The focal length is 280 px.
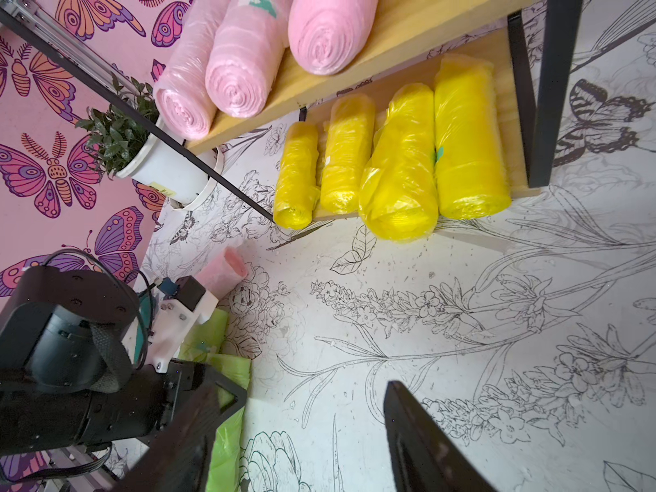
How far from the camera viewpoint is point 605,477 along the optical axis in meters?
0.187

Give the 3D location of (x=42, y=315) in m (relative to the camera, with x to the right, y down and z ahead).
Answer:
(-0.169, 0.038, 0.147)

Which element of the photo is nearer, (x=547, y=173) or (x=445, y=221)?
(x=547, y=173)

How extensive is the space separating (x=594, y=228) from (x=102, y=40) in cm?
88.5

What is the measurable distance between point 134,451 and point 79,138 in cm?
61.3

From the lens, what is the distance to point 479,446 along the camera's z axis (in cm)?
21.8

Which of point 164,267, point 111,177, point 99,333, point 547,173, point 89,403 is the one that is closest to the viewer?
point 99,333

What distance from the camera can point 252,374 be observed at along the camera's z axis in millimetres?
338

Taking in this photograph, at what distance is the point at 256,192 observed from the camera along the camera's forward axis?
1.545 feet

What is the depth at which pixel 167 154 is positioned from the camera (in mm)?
473

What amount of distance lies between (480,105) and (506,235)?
11.0 centimetres

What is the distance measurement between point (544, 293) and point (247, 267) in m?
0.343

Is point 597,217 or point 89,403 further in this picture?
point 597,217

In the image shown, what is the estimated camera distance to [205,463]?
0.276 ft

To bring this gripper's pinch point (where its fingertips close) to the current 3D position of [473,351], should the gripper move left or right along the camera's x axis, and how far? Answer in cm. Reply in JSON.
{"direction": "right", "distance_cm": 12.7}

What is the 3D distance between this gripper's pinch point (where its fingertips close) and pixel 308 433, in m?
0.224

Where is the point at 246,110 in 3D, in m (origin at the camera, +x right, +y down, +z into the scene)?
(-0.063, -0.097, 0.205)

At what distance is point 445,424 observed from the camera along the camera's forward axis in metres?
0.232

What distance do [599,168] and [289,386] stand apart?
338mm

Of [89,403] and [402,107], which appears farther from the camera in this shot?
[402,107]

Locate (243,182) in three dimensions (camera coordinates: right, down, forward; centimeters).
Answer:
(-16.0, -11.1, 50.2)

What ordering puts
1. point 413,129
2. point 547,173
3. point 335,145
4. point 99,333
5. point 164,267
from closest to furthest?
point 99,333 < point 547,173 < point 413,129 < point 335,145 < point 164,267

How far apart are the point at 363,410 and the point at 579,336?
173mm

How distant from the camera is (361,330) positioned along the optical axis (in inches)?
11.51

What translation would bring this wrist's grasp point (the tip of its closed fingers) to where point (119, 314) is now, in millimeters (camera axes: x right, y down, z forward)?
(-133, -5, 80)

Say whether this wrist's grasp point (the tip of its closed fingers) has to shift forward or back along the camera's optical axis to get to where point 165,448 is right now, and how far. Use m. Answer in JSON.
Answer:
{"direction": "back", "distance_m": 0.030}

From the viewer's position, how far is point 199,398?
8.2cm
